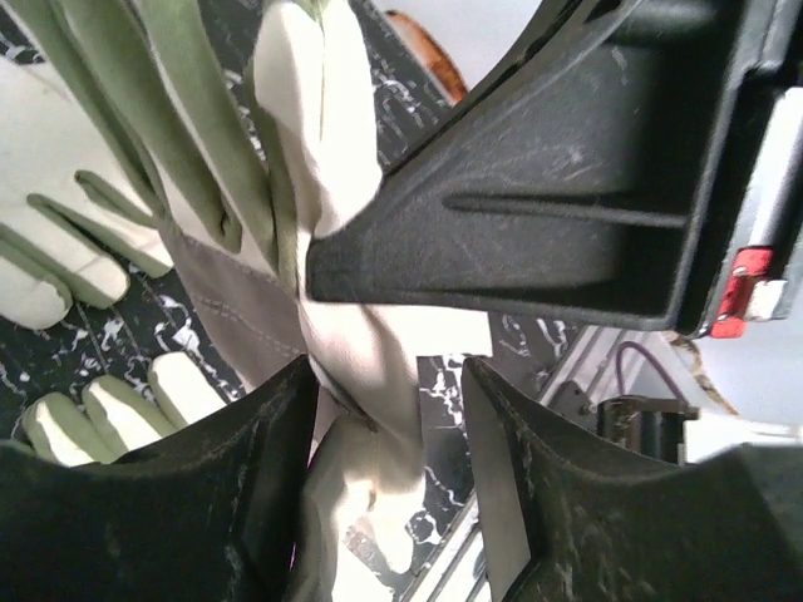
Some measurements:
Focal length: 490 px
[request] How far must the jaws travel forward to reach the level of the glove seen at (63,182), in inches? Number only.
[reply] 7.7
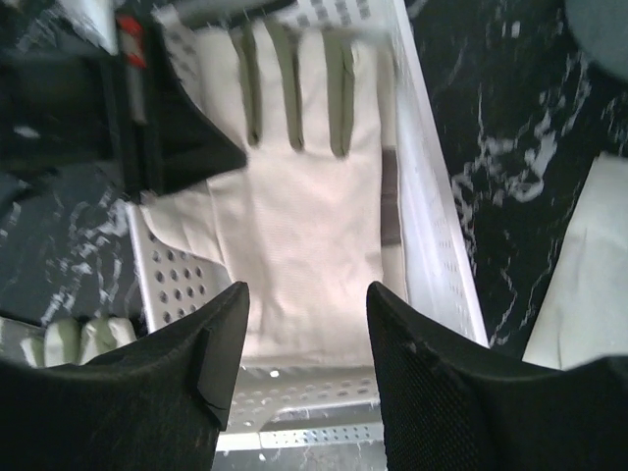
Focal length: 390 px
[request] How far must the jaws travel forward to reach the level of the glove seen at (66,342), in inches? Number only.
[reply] 3.0
